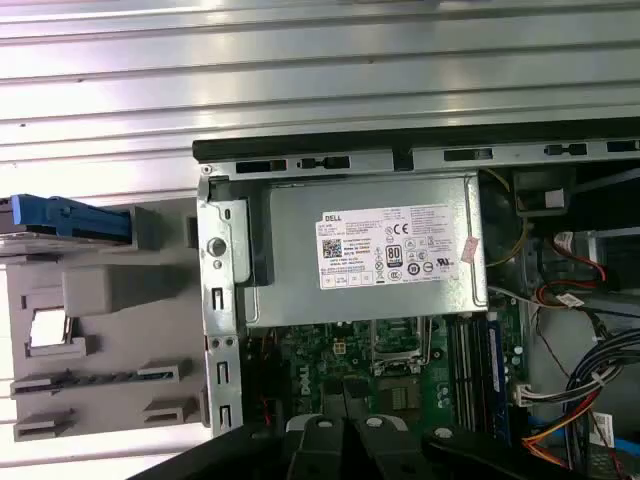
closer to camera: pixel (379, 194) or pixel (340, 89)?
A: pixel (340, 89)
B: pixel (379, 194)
B: pixel (379, 194)
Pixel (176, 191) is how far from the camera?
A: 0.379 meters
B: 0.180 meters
A: 0.379 meters
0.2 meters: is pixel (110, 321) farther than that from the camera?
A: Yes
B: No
A: Yes
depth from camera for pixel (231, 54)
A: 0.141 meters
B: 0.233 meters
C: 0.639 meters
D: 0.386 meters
D: 0.386 meters
